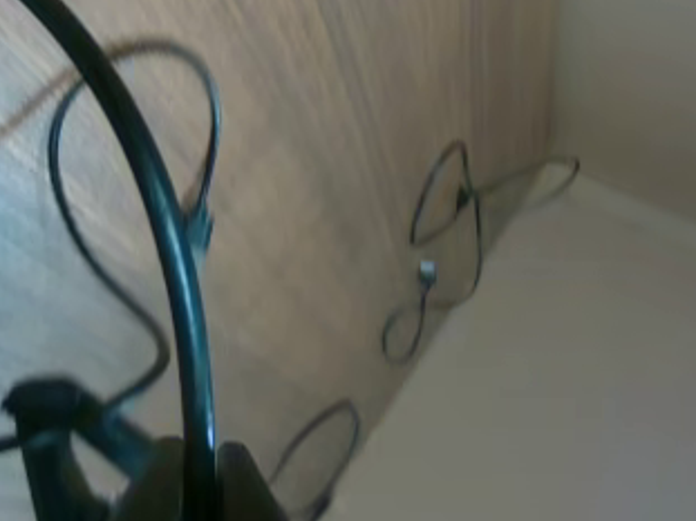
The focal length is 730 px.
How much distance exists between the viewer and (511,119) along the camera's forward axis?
71.1 centimetres

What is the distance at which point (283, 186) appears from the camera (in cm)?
39.9

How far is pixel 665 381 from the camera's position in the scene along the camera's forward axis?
0.835 metres

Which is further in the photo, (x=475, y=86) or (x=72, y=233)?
(x=475, y=86)

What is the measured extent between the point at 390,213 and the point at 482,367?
35.5 cm

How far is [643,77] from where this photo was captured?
0.693 metres

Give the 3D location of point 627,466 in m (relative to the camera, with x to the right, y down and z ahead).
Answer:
(0.278, 0.208, 0.816)

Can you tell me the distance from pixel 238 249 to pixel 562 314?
0.563 metres

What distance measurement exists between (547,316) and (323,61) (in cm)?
57.2

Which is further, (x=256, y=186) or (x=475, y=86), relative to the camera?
(x=475, y=86)

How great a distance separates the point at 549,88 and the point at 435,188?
23.0 centimetres

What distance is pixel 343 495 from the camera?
33.22 inches

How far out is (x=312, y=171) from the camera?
42.1cm

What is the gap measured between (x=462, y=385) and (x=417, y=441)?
0.080m

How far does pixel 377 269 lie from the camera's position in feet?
1.965

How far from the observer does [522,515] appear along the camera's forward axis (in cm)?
81.4

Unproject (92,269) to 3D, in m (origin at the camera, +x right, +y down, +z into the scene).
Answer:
(-0.107, 0.004, 0.293)

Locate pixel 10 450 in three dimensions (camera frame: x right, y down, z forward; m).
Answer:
(-0.149, 0.085, 0.306)

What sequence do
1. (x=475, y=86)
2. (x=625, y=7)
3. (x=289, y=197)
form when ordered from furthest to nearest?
(x=625, y=7) > (x=475, y=86) > (x=289, y=197)

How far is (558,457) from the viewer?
2.711 feet

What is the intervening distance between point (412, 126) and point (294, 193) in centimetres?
13.8

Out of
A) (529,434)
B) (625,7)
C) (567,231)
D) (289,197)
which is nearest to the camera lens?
(289,197)

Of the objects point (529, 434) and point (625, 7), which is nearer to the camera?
point (625, 7)
